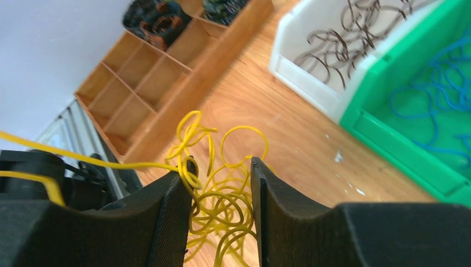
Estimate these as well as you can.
For the cloth at 221,15 versus the green plastic bin at 386,133 in the camera frame, the vertical direction is up.
direction to move the green plastic bin at 386,133 to reach the cloth at 221,15, left or right: left
In distance from the camera, the green plastic bin at 386,133 compared with the cloth at 221,15 is closer.
